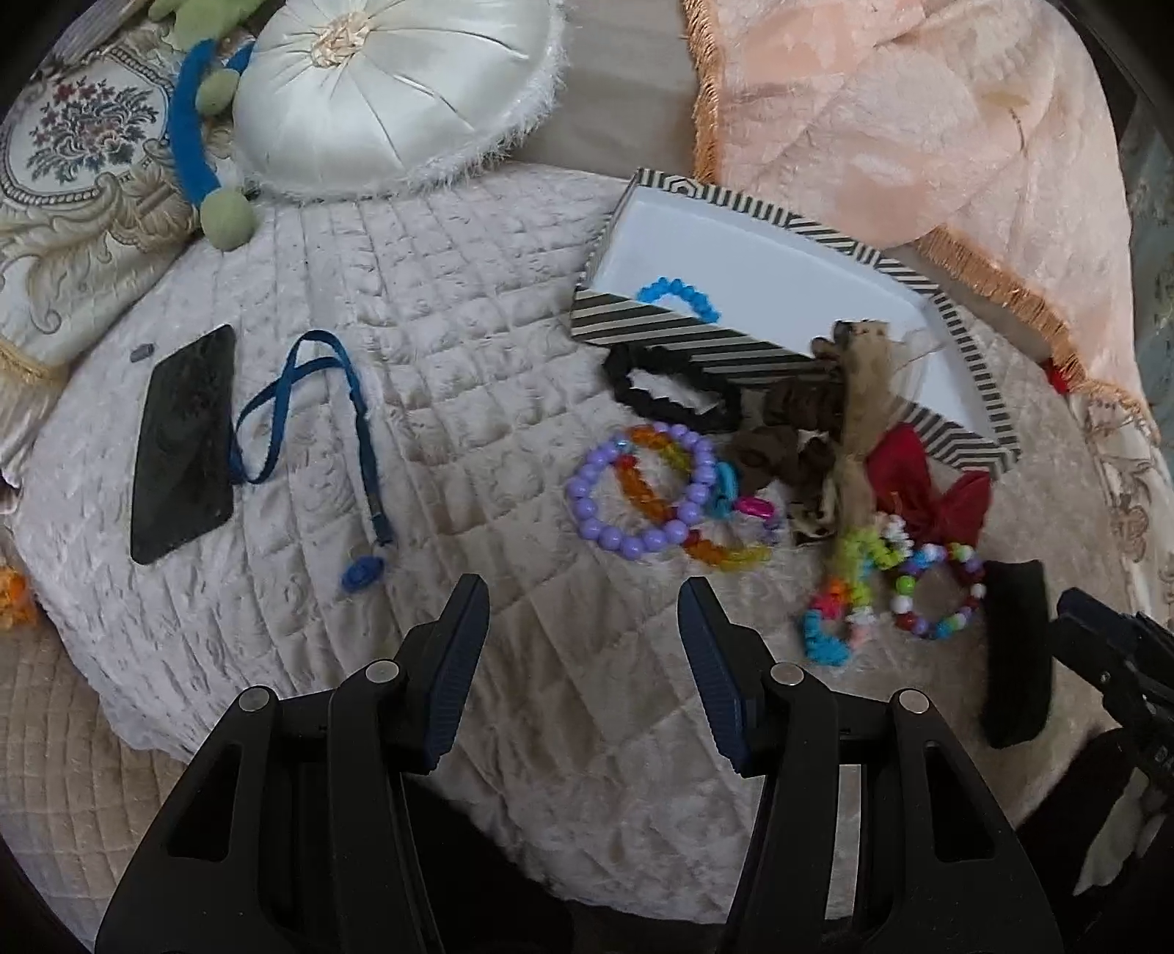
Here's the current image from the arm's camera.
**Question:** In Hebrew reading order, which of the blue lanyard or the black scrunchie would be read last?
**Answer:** The blue lanyard

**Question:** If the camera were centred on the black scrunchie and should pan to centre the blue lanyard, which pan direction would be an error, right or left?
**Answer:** Right

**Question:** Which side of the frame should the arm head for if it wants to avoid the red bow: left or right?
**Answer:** Left

